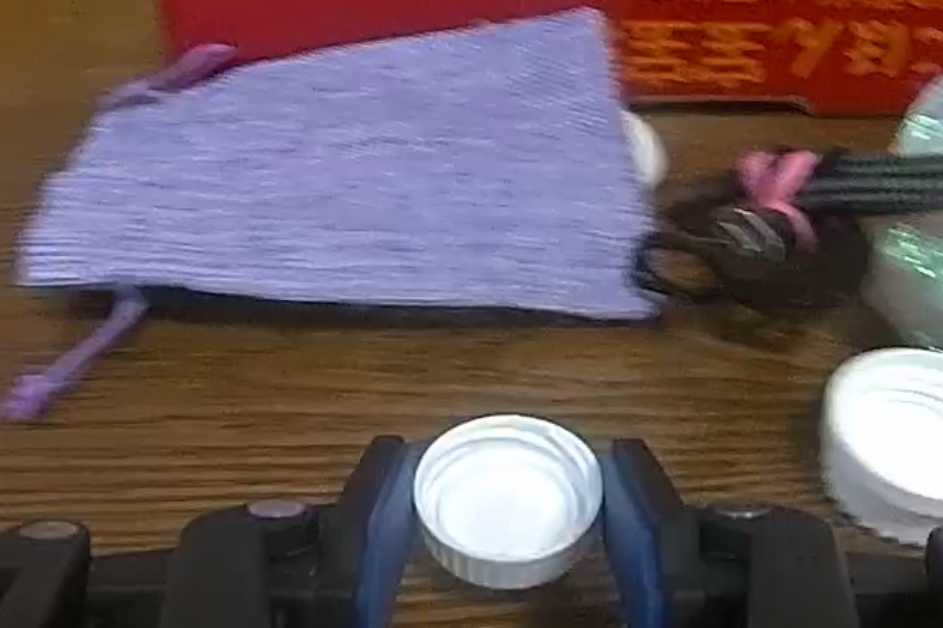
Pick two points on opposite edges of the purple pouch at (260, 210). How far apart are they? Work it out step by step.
Real size ≈ 14.3 cm
Edge pixels: (19, 250), (626, 152)
Size in the image = sqrt((626 - 19)^2 + (250 - 152)^2) = 615 px
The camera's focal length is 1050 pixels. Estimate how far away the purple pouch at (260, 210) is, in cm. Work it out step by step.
Depth = focal length * real size / size in the image = 1050 * 14.3 / 615 = 24.4 cm
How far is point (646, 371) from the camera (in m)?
0.218
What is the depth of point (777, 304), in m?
0.213
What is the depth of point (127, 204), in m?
0.227
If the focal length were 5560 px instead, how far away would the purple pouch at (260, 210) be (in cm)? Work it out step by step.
Depth = focal length * real size / size in the image = 5560 * 14.3 / 615 = 129.3 cm
